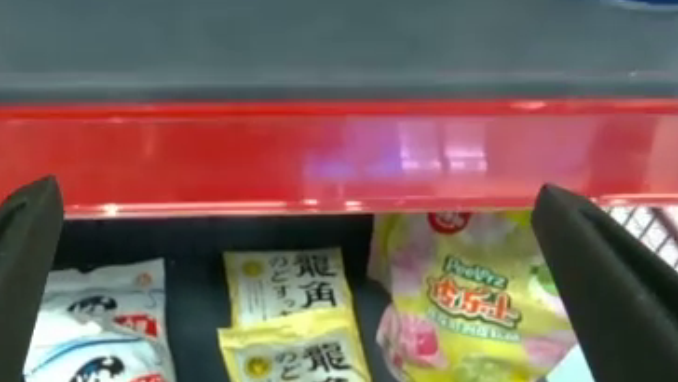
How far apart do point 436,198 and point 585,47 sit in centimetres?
7.6

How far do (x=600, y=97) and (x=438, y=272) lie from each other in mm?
258

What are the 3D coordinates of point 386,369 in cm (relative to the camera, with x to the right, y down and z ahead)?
(4.0, 15.2, 52.1)

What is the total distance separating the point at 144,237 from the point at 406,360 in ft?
0.84

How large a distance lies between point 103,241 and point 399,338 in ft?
0.92

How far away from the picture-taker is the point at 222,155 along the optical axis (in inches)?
7.41

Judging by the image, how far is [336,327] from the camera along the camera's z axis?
52.2 cm

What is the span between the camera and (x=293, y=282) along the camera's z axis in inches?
21.59

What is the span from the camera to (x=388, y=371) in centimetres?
52.0

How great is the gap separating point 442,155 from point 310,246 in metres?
0.40

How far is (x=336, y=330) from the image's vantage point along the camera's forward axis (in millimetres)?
520

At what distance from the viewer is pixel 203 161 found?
0.616 ft

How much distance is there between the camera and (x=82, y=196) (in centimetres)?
18.5

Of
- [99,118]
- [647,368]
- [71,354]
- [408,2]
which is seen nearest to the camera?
[647,368]

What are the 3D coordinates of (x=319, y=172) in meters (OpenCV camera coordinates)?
(-0.007, -0.006, 0.195)

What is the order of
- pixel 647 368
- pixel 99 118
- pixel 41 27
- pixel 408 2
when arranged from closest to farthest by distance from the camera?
1. pixel 647 368
2. pixel 99 118
3. pixel 41 27
4. pixel 408 2

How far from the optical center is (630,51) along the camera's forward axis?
226mm

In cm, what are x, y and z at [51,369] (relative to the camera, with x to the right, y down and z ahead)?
(-21.0, 13.1, 41.9)

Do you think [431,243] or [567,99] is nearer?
[567,99]

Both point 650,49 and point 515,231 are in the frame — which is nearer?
point 650,49

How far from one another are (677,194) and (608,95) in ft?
0.14

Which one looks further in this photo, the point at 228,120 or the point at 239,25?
the point at 239,25

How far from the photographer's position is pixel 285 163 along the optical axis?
193mm
